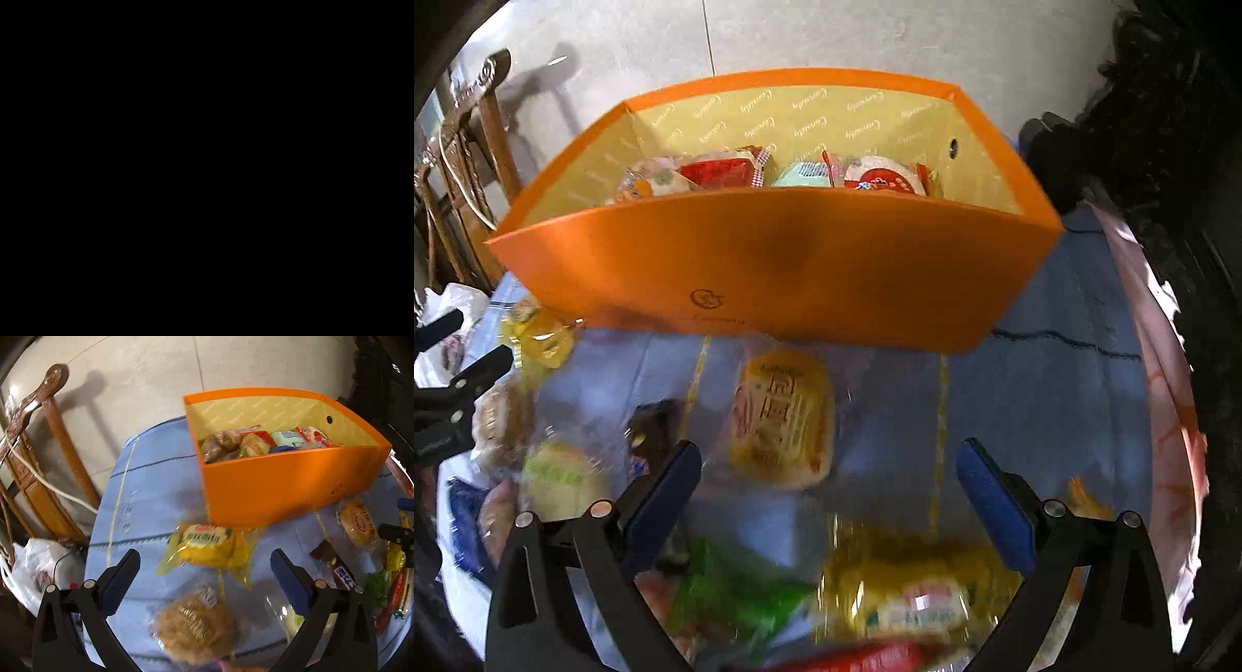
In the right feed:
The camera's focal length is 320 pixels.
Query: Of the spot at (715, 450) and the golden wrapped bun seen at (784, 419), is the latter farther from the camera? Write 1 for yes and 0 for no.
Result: 0
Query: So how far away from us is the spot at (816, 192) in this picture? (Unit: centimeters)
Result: 10.1 centimeters
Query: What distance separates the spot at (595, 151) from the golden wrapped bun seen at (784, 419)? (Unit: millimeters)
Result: 298 millimeters
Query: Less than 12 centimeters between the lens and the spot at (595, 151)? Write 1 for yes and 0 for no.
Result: 0
